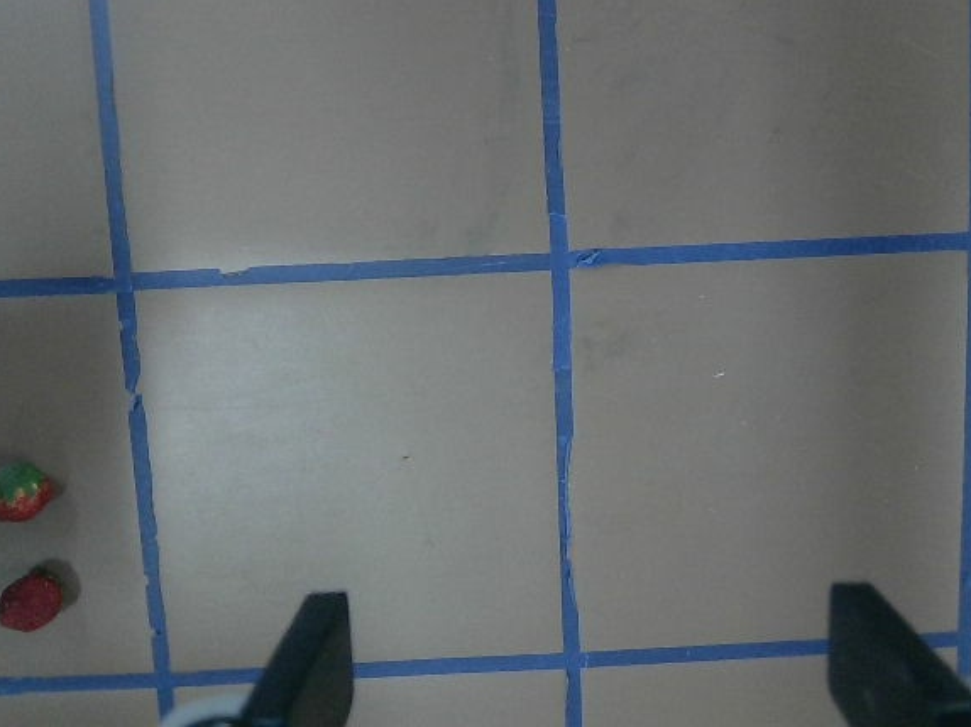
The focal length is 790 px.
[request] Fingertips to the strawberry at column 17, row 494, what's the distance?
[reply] 399 mm.
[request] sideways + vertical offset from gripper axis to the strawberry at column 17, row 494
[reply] Left 294 mm, down 64 mm.
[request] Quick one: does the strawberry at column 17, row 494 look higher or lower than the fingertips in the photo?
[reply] Higher.
